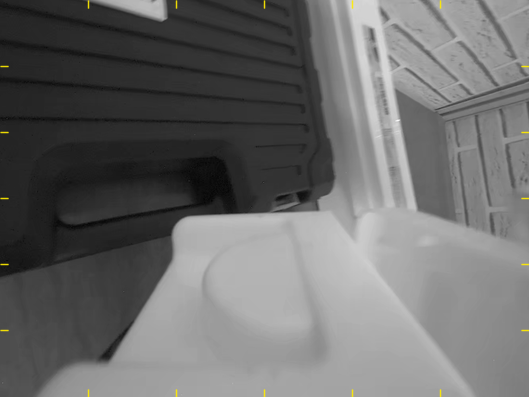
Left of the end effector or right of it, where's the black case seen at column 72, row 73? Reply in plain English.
The black case seen at column 72, row 73 lies to the gripper's left.
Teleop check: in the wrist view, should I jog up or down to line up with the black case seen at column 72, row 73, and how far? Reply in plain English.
In the gripper frame, the vertical correction needed to align with the black case seen at column 72, row 73 is 7 centimeters up.
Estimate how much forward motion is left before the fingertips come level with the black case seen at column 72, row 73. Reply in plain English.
The forward distance from the fingertips along the tool axis to the black case seen at column 72, row 73 is 8 centimeters.
